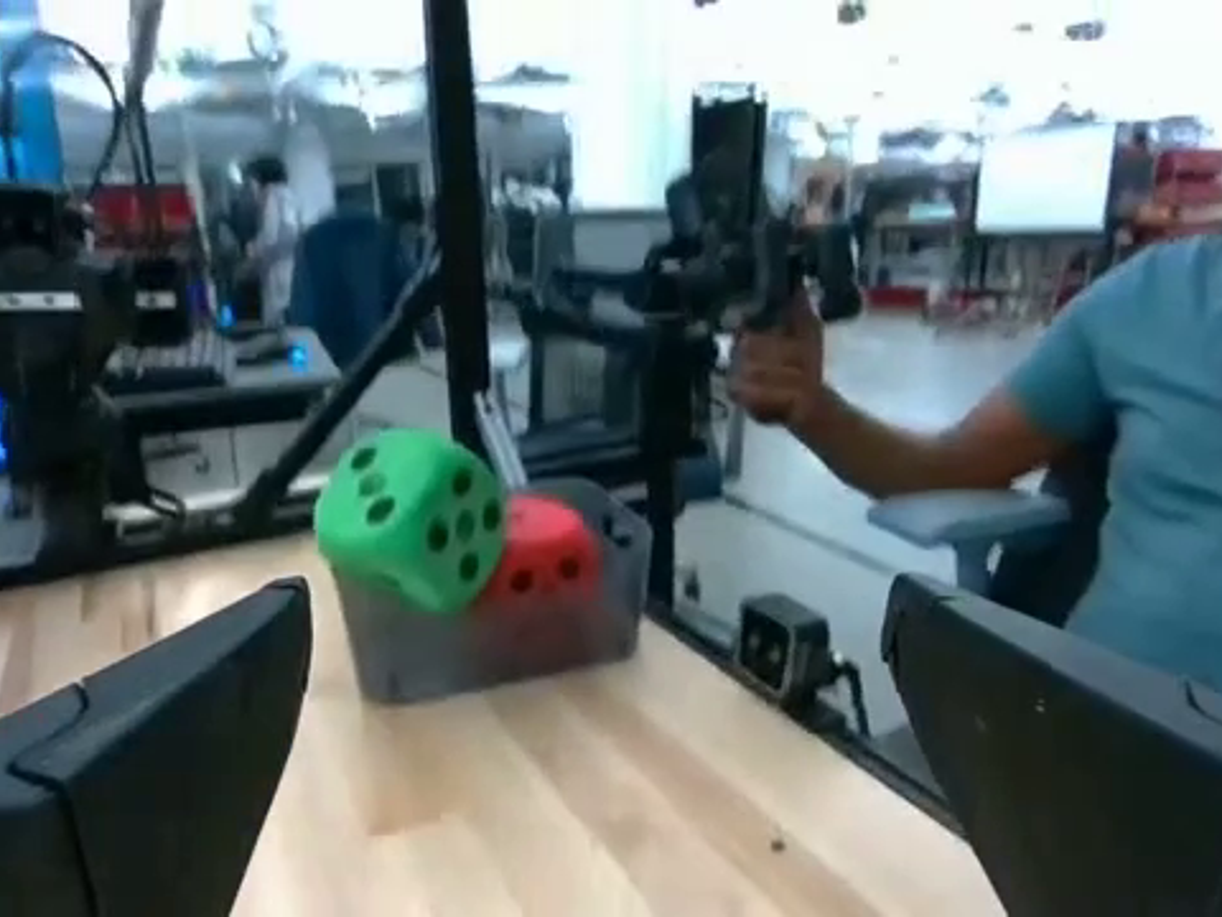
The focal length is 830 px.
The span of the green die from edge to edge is 10 centimetres.
